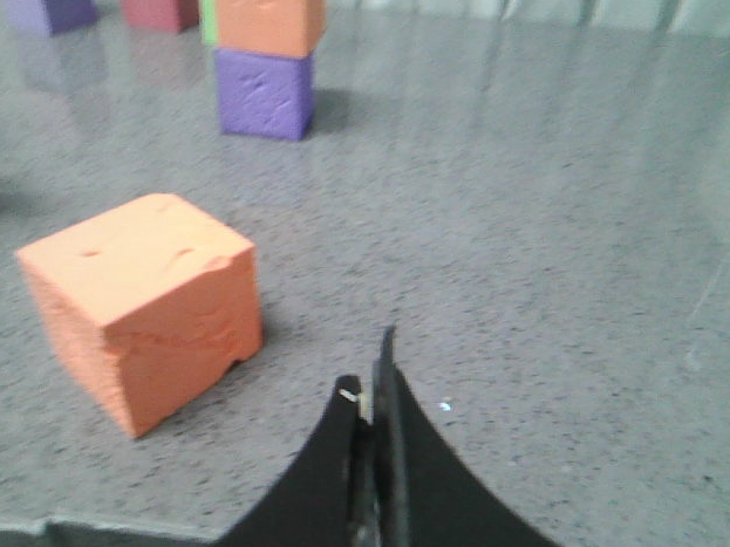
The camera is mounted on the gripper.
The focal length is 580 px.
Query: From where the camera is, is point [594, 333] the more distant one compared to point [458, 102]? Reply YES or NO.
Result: NO
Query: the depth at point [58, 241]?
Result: about 21.6 cm
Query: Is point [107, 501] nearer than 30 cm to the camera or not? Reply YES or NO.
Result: YES
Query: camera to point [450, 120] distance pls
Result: about 45.9 cm
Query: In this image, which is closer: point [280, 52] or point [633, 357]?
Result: point [633, 357]
